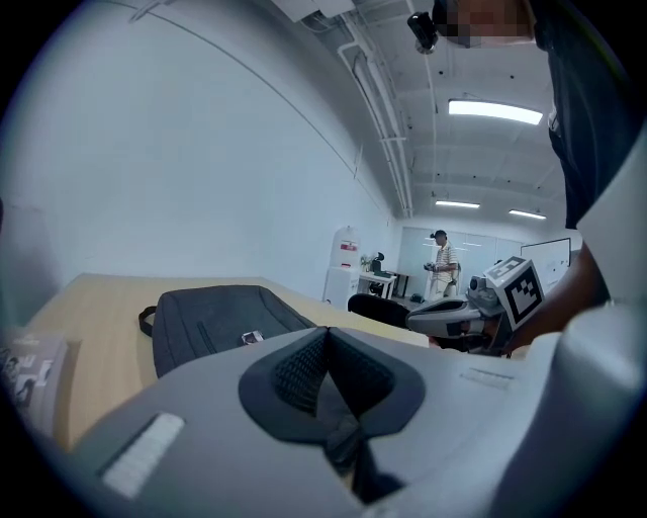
Need depth of the surface at x=340, y=132 from the camera. Answer in cm. Answer in JSON. Answer: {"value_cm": 143}
Depth reading at the surface at x=258, y=294? Answer in cm. Answer in JSON. Answer: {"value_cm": 41}
Give the range difference of the surface at x=418, y=259 relative to the surface at x=264, y=262. Answer in cm. Answer in JSON. Answer: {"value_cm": 294}
For this image, determine the depth of the surface at x=397, y=330. Answer in cm. Answer in JSON. Answer: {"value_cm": 50}
camera to the surface at x=205, y=321 distance pls
Answer in cm. Answer in JSON. Answer: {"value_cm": 25}
